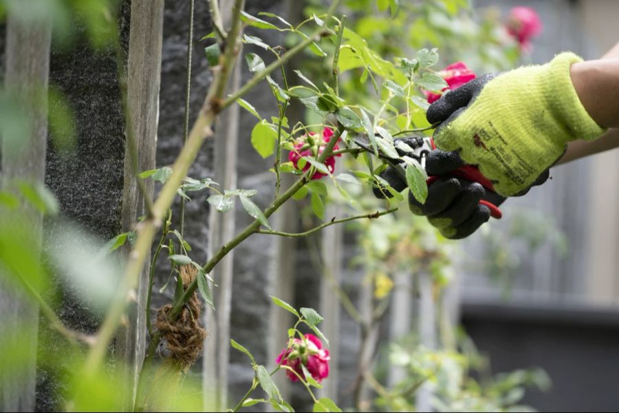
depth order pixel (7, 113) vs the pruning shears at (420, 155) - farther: the pruning shears at (420, 155)
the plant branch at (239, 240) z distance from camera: 1.2 m
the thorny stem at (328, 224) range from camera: 1.2 m
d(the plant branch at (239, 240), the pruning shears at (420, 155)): 0.3 m
